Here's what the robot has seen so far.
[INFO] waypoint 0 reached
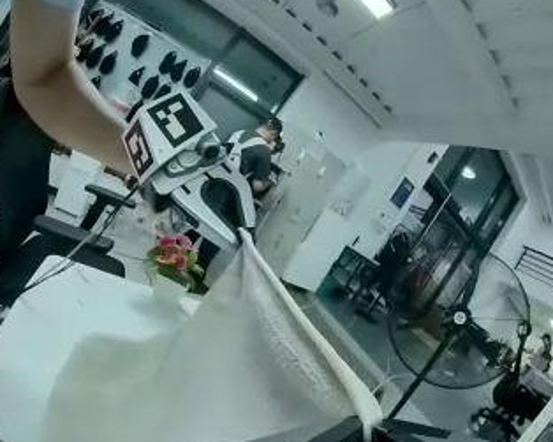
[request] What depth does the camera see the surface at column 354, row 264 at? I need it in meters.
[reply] 3.89 m.
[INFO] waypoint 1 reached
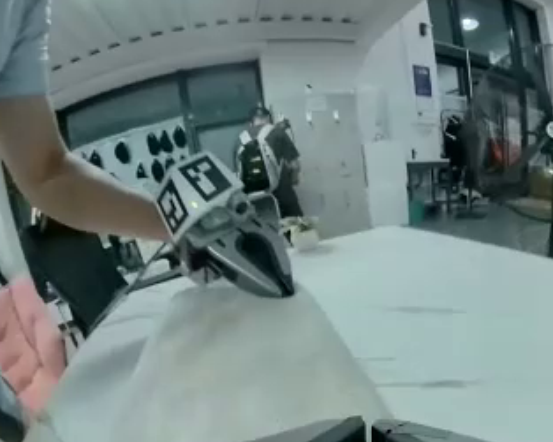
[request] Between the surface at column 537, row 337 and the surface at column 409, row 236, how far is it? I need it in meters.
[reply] 0.42 m.
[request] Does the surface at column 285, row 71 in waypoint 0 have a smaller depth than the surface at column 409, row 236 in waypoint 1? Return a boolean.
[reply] False
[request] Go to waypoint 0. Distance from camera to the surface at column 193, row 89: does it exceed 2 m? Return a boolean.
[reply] True
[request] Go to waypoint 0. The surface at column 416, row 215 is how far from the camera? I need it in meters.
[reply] 4.47 m.
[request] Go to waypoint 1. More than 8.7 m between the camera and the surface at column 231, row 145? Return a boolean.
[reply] False
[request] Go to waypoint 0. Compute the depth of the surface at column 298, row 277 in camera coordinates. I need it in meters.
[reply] 3.24 m.
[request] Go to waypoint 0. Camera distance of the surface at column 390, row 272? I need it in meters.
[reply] 3.96 m.
